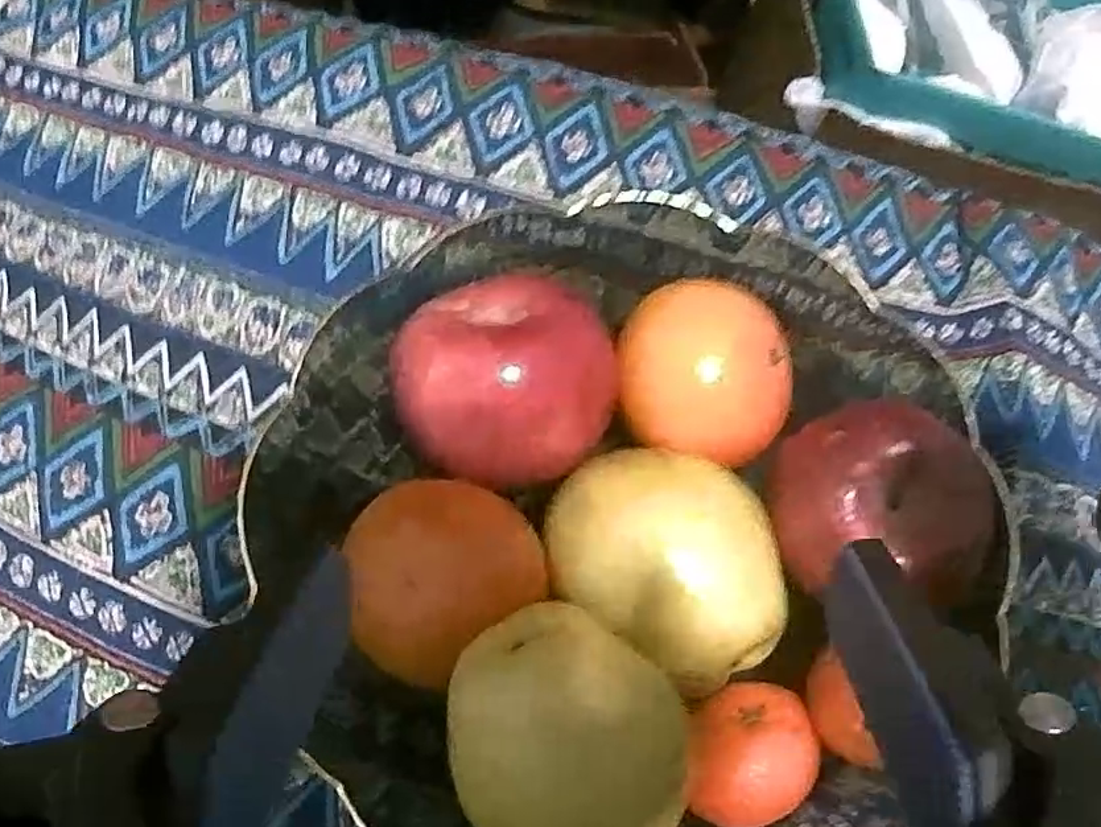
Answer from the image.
[request] If a sensor reports each object's distance from the lens in meters, which reading would be lower, the orange @ [704, 352] or the green pear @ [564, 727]?
[reply] the green pear
[request] Would the green pear need a longer hook than the orange @ [704, 352] to pull it in to the camera?
[reply] no
